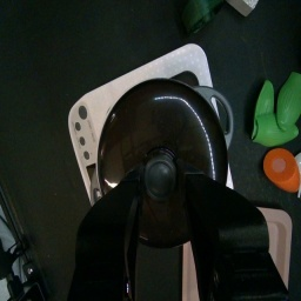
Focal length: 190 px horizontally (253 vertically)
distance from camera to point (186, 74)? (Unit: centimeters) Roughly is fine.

~22 cm

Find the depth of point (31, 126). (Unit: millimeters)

~272 mm

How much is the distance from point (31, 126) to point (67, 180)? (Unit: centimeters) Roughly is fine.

~8 cm

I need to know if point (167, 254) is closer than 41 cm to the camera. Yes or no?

yes

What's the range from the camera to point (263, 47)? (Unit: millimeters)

~249 mm

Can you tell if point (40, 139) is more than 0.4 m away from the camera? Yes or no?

no

